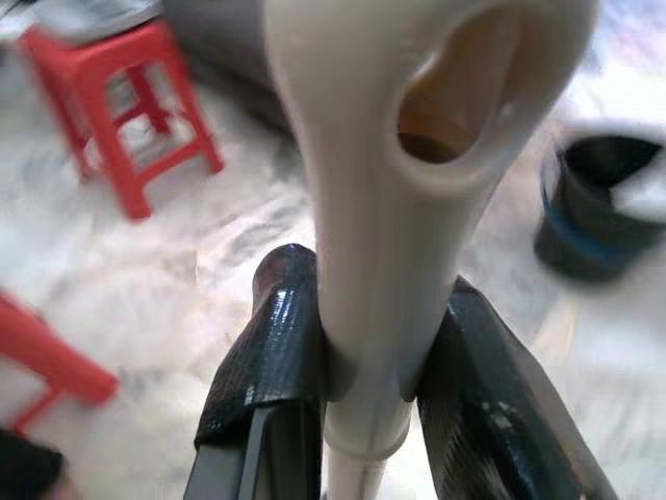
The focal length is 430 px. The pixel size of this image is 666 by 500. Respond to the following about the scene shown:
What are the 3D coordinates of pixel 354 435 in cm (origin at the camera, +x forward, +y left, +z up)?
(8.9, -0.4, -4.0)

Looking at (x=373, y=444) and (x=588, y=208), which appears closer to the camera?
(x=373, y=444)

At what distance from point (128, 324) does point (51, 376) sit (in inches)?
6.98

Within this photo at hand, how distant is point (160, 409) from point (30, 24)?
2.884 feet

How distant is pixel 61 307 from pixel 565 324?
1.07 metres

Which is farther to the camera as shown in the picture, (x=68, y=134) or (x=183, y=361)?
(x=68, y=134)

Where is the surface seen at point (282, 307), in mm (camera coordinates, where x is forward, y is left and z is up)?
(74, 9, -10)

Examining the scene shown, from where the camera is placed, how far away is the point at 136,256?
1005 mm

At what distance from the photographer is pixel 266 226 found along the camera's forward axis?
1.06 metres

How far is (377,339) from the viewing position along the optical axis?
0.213 feet

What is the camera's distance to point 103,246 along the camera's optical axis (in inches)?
40.49

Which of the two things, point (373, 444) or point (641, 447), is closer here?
point (373, 444)

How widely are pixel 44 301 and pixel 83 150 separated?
1.395 feet

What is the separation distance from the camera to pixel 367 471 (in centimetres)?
10.7

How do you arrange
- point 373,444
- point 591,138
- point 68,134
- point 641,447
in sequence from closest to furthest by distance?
1. point 373,444
2. point 641,447
3. point 591,138
4. point 68,134

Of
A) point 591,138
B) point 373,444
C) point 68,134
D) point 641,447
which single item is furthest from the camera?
point 68,134

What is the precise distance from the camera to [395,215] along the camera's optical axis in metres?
0.05

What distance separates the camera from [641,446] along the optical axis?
2.350 feet

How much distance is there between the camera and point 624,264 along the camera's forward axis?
0.81 meters

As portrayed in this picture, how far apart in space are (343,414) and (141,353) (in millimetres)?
891

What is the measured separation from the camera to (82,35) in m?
0.87

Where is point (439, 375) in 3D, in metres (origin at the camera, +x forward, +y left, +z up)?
(0.066, -0.017, -0.020)

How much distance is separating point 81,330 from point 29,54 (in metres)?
0.62
